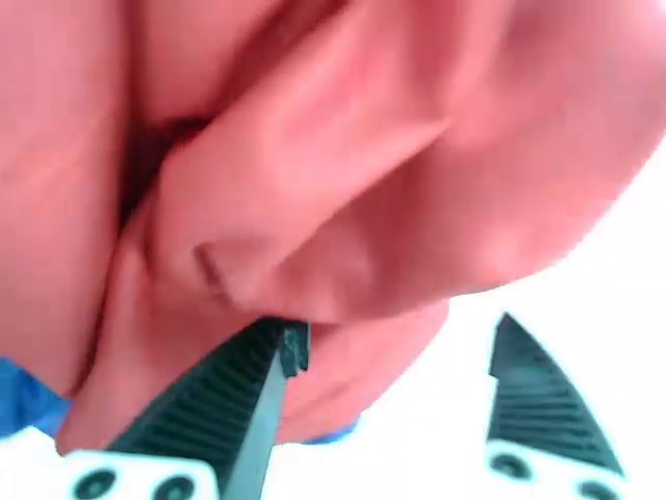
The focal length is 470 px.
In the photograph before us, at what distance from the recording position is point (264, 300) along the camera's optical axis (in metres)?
0.114

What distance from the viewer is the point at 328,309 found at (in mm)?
115

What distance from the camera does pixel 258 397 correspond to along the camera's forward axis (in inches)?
3.75

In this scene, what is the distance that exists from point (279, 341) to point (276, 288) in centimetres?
1.3

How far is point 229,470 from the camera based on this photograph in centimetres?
7.9

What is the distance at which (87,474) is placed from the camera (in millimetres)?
71

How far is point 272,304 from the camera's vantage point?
115mm

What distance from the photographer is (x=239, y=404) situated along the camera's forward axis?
0.093 metres

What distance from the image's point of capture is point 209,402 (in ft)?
0.301

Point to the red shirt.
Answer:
(334, 156)

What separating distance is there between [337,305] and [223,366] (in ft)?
0.099

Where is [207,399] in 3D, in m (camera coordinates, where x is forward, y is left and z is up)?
(0.092, 0.025, -0.029)

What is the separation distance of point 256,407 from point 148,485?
0.087 feet

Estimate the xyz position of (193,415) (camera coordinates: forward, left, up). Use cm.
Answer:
(8.8, 2.6, -3.1)
